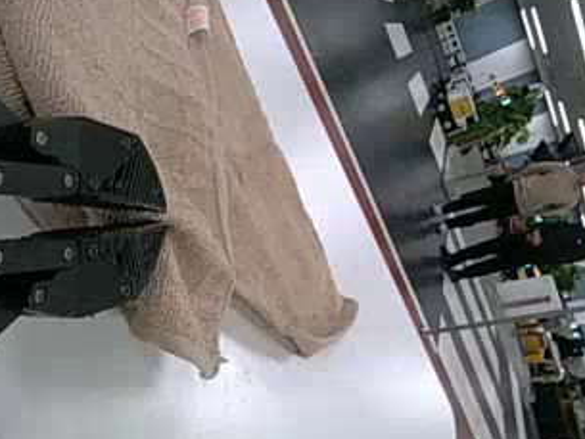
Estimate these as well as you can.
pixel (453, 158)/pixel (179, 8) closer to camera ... Pixel (179, 8).
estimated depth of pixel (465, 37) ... 12.06 m.
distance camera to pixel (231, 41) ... 0.38 m.
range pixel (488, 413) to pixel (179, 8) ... 5.38 m.
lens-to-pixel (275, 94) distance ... 0.46 m.
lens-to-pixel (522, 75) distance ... 11.73 m.
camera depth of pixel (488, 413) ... 4.58 m.
